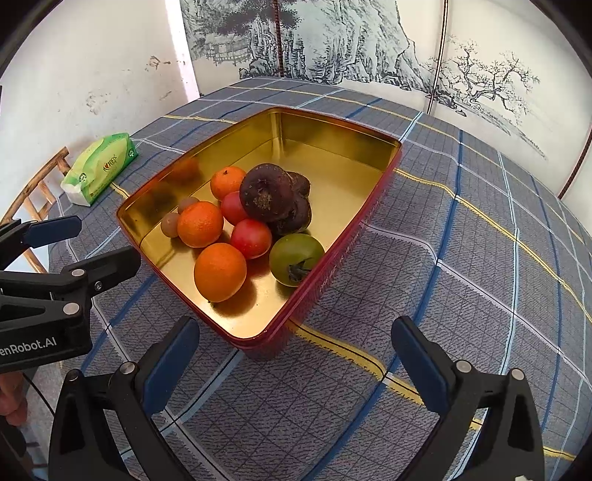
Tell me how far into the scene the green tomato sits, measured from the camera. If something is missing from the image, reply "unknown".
0.143 m
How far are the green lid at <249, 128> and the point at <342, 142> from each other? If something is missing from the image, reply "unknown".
unknown
